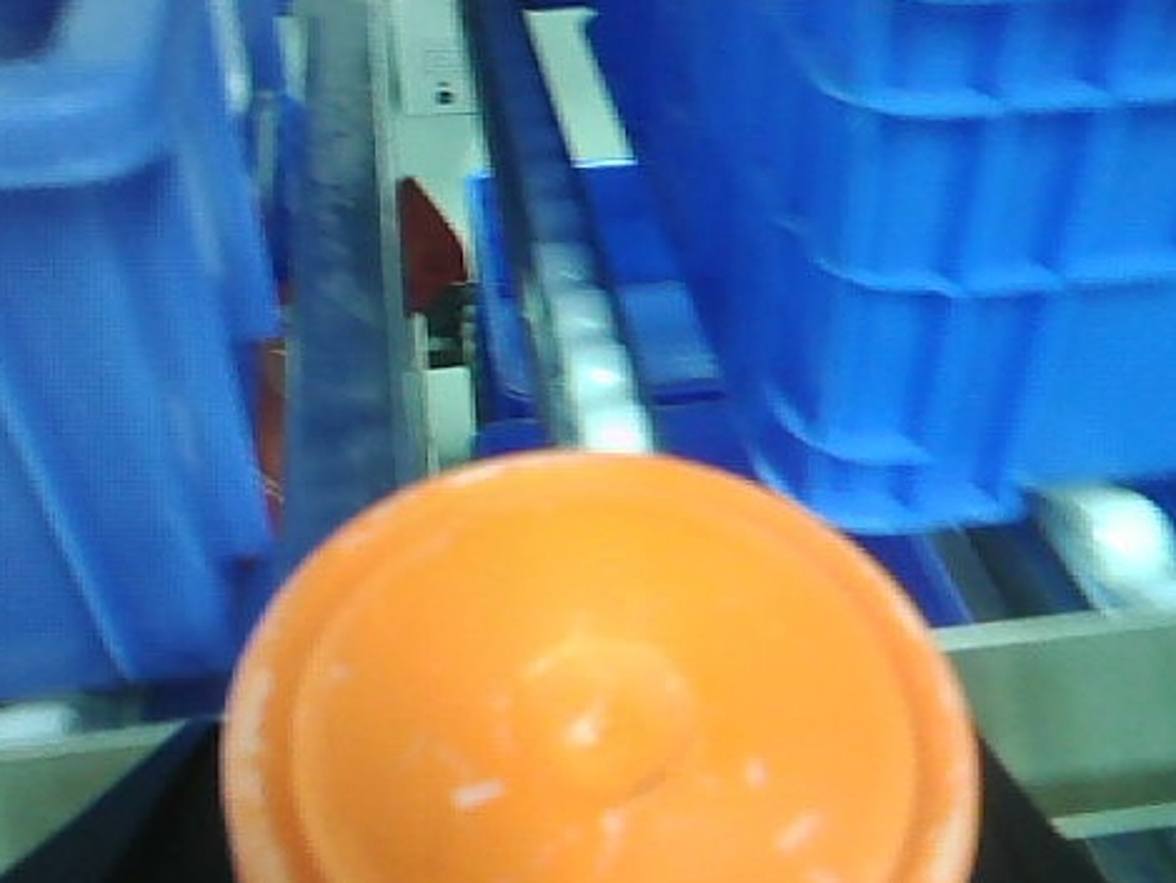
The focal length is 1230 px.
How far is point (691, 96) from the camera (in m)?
0.431
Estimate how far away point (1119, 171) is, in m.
0.295
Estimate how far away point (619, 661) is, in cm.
8.4
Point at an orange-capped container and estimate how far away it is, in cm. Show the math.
Position in the image: (601, 746)
Edges: (226, 774), (977, 774)
Span in the image = 977 - 226 = 751 px
Real span ≈ 4.9 cm
Depth = focal length × real span / span in the image = 1230 × 4.9 / 751 = 8.0 cm
